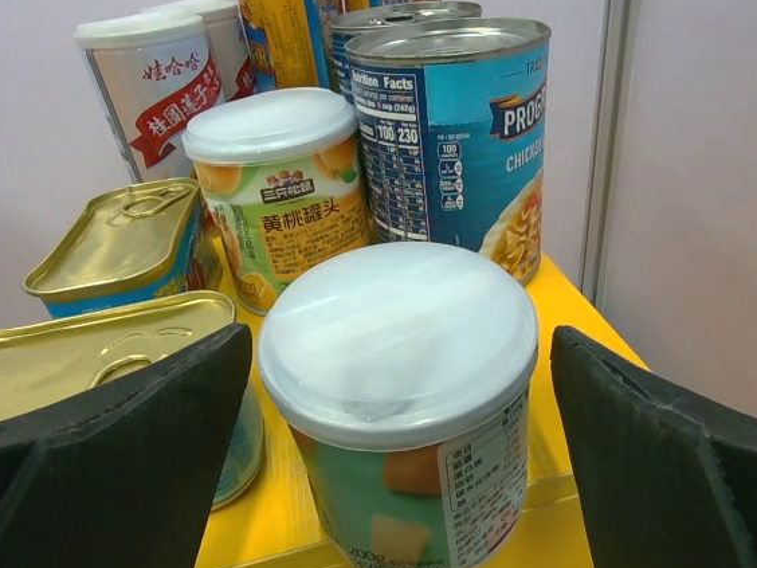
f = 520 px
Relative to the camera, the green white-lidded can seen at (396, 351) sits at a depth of 4 inches.
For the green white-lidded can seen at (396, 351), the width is 2 inches.
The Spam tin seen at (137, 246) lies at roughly 9 inches from the camera.
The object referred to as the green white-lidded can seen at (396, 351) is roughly 3 inches long.
